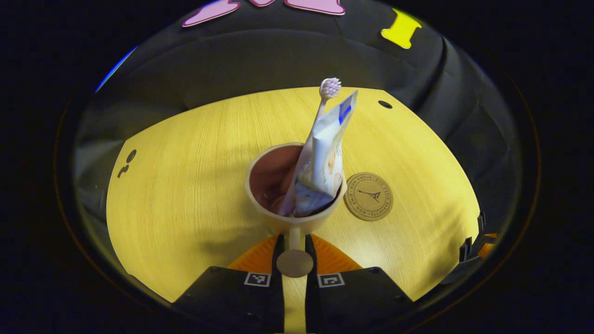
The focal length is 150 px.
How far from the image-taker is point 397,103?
0.43 metres

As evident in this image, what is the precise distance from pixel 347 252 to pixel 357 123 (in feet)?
1.02

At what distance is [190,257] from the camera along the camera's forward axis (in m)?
0.14

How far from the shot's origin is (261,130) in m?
0.30

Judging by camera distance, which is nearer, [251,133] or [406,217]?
[406,217]

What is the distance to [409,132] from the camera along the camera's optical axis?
324 millimetres

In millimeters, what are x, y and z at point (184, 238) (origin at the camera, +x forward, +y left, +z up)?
(160, 176, -122)

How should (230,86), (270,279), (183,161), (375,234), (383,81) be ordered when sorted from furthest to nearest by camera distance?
(383,81) → (230,86) → (183,161) → (375,234) → (270,279)

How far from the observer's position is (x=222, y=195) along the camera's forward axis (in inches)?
8.27

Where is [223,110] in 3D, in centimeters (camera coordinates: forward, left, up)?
(33.7, 19.7, 18.4)

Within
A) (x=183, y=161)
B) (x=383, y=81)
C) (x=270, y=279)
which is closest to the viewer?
(x=270, y=279)

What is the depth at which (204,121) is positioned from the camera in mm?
312

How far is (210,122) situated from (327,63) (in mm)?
372

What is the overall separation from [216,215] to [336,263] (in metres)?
0.18

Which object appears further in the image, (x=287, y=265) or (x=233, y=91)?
(x=233, y=91)

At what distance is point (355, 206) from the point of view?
0.21 metres

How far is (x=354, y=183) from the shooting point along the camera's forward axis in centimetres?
23.3

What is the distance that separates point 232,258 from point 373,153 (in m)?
0.32

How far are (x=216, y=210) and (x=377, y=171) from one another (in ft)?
0.94

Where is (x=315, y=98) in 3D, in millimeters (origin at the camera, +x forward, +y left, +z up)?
(378, -56, 236)

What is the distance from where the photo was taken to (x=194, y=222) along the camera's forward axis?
0.18 m

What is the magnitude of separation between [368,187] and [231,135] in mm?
289

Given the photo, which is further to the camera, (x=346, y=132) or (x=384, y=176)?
(x=346, y=132)
